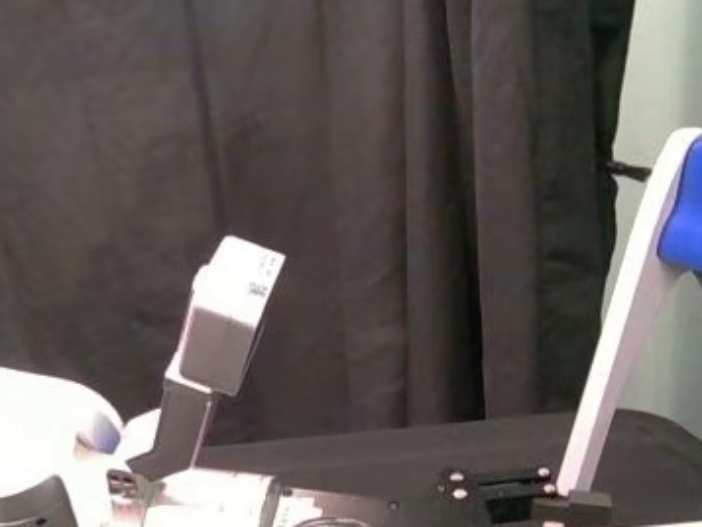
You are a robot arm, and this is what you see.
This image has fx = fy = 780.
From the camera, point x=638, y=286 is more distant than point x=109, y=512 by 0.14 metres.
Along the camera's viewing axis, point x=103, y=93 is 1.14 metres out.
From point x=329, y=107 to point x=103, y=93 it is 0.34 metres.
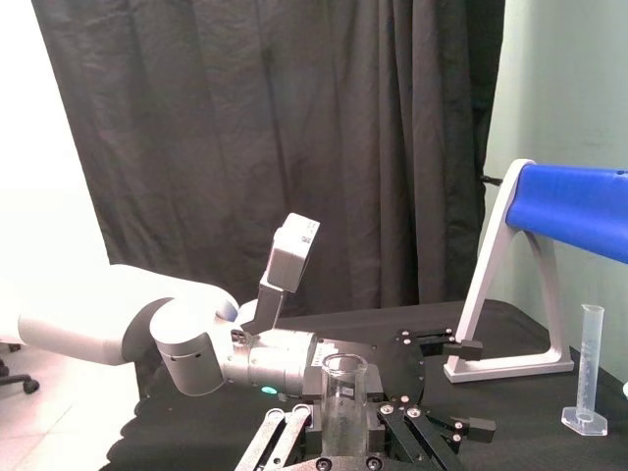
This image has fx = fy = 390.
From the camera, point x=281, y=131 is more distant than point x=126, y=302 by 0.77 metres.
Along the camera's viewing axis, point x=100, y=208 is 1.23 metres out.
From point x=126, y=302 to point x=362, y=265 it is 0.86 metres.
